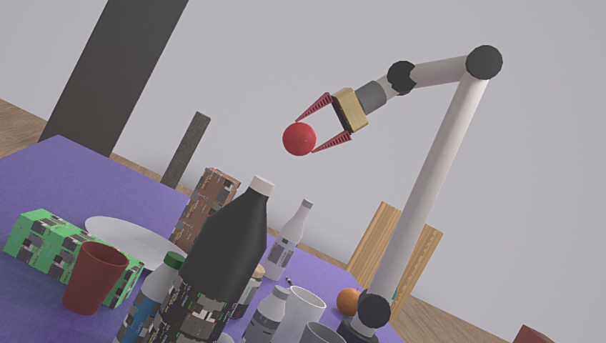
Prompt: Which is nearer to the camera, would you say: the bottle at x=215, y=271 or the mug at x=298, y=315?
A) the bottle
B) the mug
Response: A

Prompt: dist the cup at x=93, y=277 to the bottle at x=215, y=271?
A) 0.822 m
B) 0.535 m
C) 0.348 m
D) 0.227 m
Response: D

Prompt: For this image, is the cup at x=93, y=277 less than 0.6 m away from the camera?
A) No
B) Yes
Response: A

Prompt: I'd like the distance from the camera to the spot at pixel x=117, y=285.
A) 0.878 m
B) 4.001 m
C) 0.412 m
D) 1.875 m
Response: A

